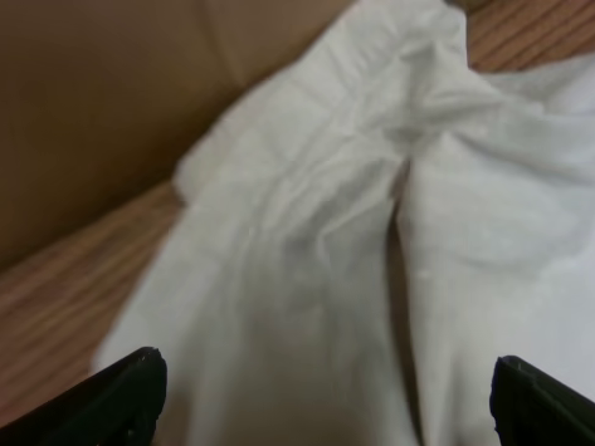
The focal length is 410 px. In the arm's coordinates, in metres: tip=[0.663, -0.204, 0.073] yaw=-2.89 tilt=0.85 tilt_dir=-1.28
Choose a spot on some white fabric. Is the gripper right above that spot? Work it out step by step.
White fabric: pixel (565, 206)
Going straight down, the gripper lands at: (336, 381)
Gap right in the picture ≈ 0.099 m
Gap up in the picture ≈ 0.071 m
Picture right, in the arm's axes = (cos(yaw), sin(yaw)) = (cos(-2.89), sin(-2.89)) = (-0.969, -0.249)
Picture up, in the arm's axes = (-sin(yaw), cos(yaw)) = (0.249, -0.969)
Move = gap right × picture right + gap up × picture up = 0.099 × (-0.969, -0.249) + 0.071 × (0.249, -0.969) = (-0.078, -0.093) m
Goal = tip + move = (0.663, -0.204) + (-0.078, -0.093) = (0.585, -0.297) m
Length of the move = √((-0.078)² + (-0.093)²) = 0.121 m
Lined up (within 0.02 m)? 0.121 ≥ 0.02, so no
